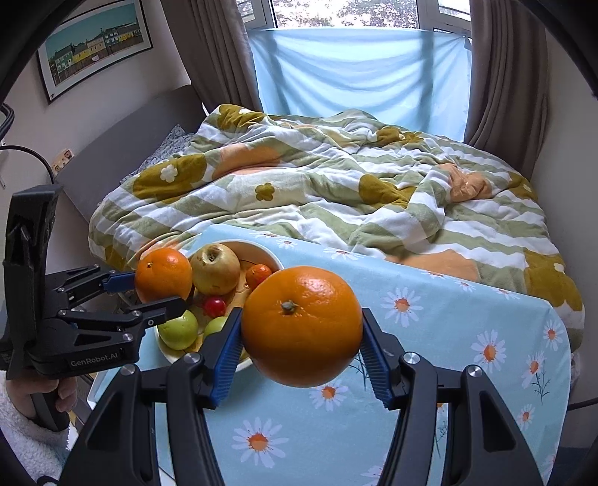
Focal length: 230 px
nearest to cam (the daisy tablecloth at pixel (449, 337)|the bowl at pixel (253, 253))	The daisy tablecloth.
the spot at (200, 102) depth from viewpoint	1.24 meters.
depth order the spot at (273, 288) vs the spot at (321, 134) - farther	The spot at (321, 134).
the spot at (268, 59) camera range	1.05 meters.
the spot at (224, 280) z distance from camera	0.28 meters.
distance camera to the spot at (136, 238)	0.70 meters.
